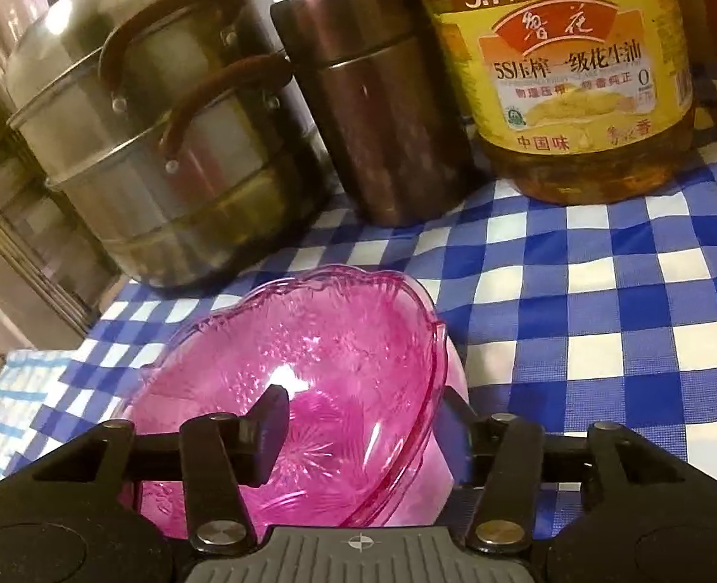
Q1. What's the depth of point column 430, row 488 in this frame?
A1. 0.142 m.

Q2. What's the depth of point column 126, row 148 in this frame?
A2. 0.305 m.

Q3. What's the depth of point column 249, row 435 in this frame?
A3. 0.099 m.

